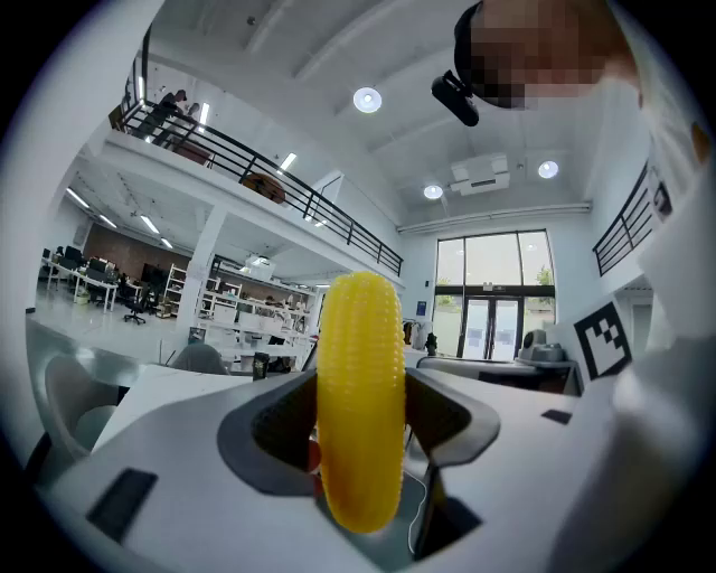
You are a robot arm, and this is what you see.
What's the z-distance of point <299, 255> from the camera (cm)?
377.3 centimeters

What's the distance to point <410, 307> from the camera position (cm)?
517.4 centimeters

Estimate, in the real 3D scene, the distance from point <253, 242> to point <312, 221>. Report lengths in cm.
167.6 centimeters

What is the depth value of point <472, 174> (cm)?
306.0 centimeters

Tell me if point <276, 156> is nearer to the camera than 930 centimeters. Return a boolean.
true

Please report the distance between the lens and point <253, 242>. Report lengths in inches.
147.6 inches

